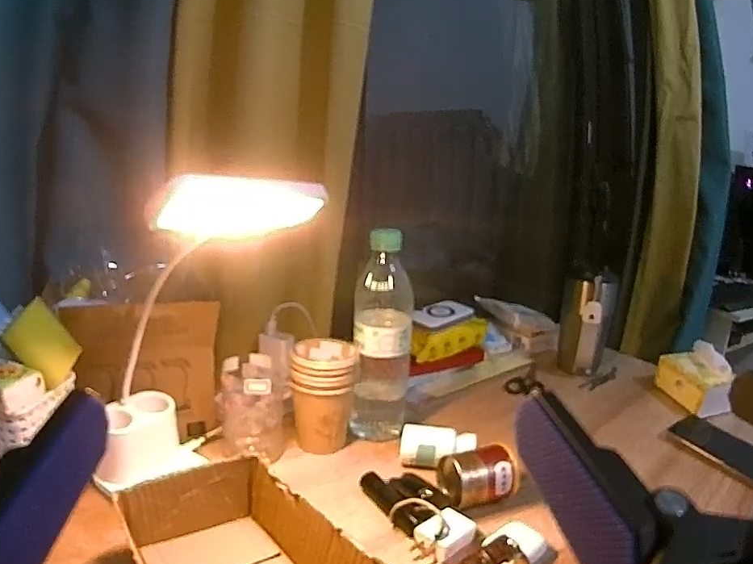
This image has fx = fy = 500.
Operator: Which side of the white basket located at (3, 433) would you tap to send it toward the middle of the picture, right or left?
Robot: left
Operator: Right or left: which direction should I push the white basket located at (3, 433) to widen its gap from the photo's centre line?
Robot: left
